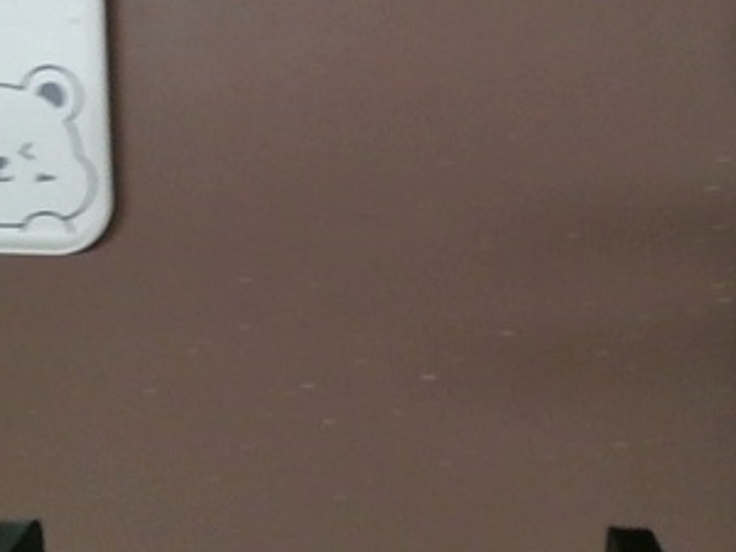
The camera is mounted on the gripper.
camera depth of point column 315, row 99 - 55 cm
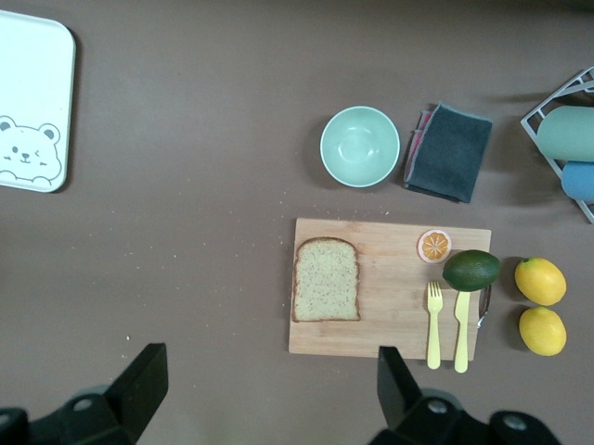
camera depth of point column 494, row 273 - 54 cm
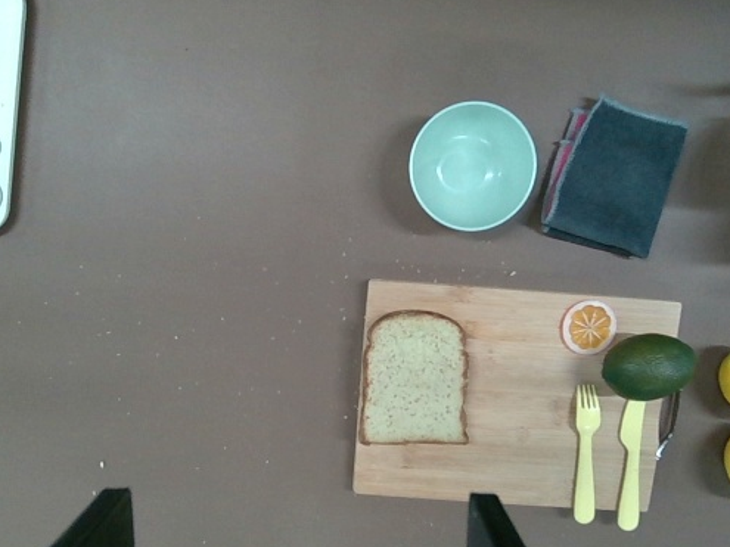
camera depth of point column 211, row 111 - 58 cm
